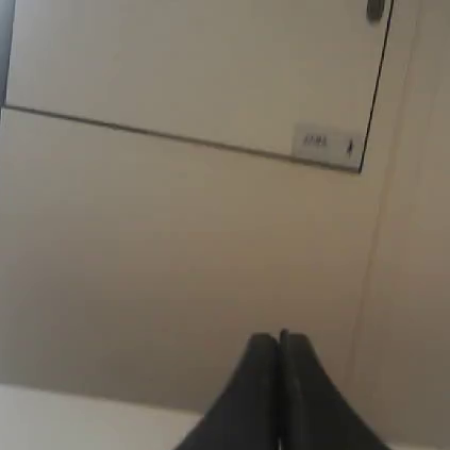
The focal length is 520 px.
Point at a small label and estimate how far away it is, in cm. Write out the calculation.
Pixel: (320, 144)
Opposite edges: (293, 139), (361, 152)
Apparent size = sqrt((361 - 293)^2 + (152 - 139)^2) = 69 px
Actual size: about 10.6 cm
Depth = focal length * actual size / apparent size = 520 * 10.6 / 69 = 79.9 cm
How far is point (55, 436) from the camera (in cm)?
57.0
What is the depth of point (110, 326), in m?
0.81
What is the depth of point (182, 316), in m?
0.81
